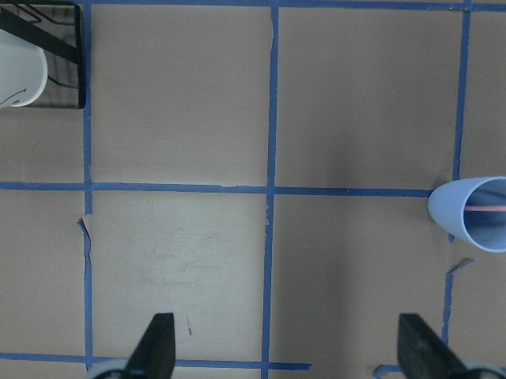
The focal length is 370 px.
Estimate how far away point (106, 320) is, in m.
0.494
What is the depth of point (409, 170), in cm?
47.7
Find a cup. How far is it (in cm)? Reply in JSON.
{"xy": [473, 213], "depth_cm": 47.4}
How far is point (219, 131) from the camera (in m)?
0.476
